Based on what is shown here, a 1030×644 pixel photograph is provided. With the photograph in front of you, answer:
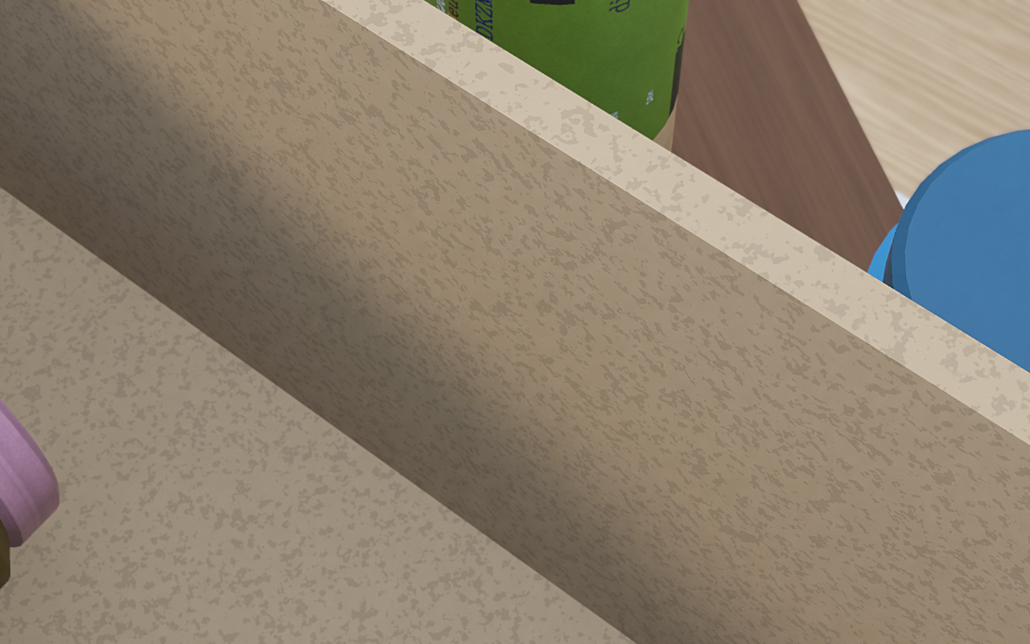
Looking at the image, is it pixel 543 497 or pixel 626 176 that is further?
pixel 543 497

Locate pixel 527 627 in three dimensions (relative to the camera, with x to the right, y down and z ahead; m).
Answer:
(0.003, 0.068, 0.435)

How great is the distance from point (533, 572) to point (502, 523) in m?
0.016

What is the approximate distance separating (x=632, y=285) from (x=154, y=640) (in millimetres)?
174

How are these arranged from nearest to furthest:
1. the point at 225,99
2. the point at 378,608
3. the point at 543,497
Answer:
the point at 225,99
the point at 543,497
the point at 378,608

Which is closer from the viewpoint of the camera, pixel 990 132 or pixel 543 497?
pixel 543 497

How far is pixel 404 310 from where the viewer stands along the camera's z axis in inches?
15.03

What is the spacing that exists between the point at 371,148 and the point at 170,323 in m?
0.151

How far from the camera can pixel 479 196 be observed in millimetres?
326

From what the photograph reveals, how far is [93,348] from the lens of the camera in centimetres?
47.2

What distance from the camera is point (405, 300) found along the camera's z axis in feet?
1.240

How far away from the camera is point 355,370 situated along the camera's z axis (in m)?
0.424

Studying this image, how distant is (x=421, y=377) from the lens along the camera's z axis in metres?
0.402

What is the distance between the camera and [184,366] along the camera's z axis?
1.539 feet

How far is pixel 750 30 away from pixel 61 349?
0.200 metres

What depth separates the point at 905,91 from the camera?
1.625 m

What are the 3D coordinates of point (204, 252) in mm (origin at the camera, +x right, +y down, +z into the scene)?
(-69, -15, 432)

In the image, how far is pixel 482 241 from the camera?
33.7 centimetres

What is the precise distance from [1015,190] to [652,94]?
0.116 metres

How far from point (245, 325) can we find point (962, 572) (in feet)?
0.646

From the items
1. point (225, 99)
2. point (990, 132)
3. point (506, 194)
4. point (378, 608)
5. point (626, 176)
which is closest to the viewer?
point (626, 176)

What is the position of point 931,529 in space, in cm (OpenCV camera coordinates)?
(6.6, 3.3, 30.7)

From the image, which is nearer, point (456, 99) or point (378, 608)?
point (456, 99)
